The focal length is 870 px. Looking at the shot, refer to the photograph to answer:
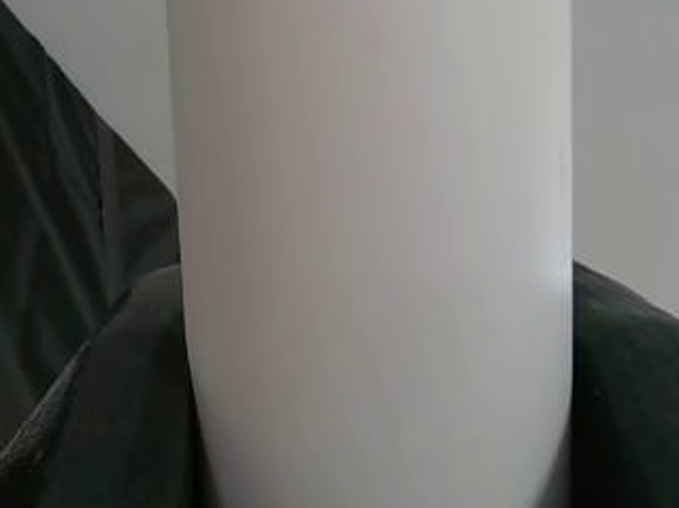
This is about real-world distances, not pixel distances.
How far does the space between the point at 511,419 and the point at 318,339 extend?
0.02 meters

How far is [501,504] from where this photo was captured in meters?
0.07

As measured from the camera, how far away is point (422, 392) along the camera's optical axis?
64 millimetres

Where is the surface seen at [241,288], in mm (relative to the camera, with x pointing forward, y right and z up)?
(66, -7, -3)

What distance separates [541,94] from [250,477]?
0.123ft

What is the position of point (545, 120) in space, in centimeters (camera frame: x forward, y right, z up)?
(6.8, 1.6, 1.1)

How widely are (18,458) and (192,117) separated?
29 mm

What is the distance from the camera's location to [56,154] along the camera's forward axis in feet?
1.35

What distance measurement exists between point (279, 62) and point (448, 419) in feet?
0.10

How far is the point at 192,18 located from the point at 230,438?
3.3 cm

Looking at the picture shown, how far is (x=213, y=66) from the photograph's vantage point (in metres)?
0.07

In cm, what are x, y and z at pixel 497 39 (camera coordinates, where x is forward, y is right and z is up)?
(6.5, 1.2, 1.6)

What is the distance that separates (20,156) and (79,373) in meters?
0.33

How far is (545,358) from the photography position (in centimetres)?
6.8

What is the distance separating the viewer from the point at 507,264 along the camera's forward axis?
0.07 metres

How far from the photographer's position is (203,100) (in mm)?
67

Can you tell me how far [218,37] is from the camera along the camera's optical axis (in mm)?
66

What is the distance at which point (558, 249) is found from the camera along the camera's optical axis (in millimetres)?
70
